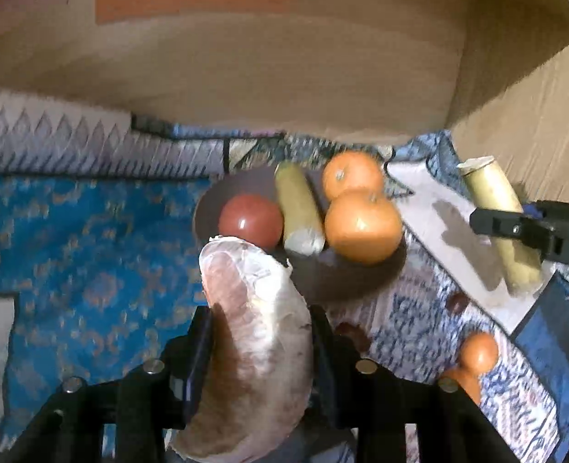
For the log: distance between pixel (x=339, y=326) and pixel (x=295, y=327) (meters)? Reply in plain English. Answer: Measured in 3D, the distance from pixel (x=339, y=326) to pixel (x=295, y=327) is 0.09 m.
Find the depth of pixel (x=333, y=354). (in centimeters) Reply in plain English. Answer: From the lens, pixel (x=333, y=354) is about 9 cm away.
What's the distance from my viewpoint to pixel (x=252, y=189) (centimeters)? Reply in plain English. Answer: From the lens, pixel (x=252, y=189) is about 30 cm away.
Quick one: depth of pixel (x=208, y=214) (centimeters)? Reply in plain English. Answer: The range from the camera to pixel (x=208, y=214) is 25 cm.
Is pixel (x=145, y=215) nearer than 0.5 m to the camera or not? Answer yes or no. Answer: Yes.
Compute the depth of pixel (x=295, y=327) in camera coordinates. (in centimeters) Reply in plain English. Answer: Measured from the camera, pixel (x=295, y=327) is 10 cm away.
